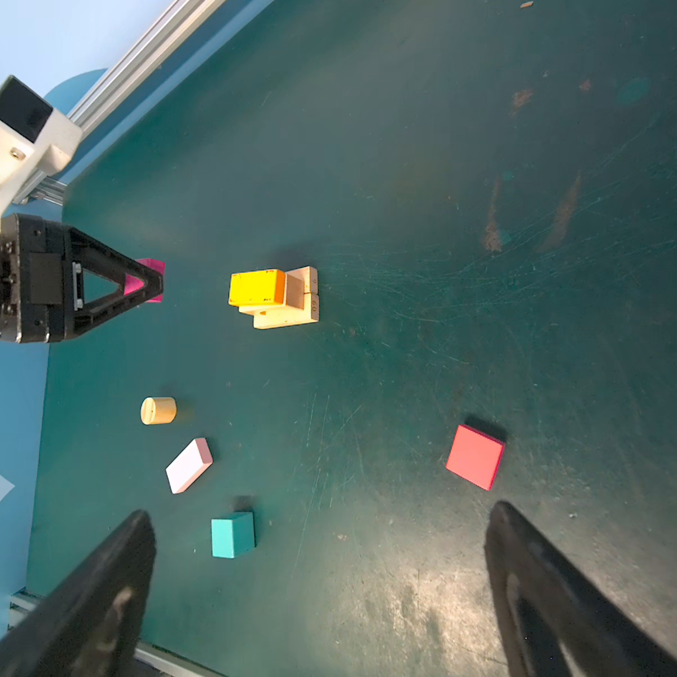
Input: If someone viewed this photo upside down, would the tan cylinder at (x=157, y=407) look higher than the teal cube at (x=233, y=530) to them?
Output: no
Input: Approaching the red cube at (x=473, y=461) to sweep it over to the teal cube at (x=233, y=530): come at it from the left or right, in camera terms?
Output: right
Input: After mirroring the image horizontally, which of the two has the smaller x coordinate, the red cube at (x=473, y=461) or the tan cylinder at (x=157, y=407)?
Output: the red cube
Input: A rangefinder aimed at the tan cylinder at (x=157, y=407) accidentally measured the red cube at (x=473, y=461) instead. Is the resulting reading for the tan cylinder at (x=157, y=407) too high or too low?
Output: too low
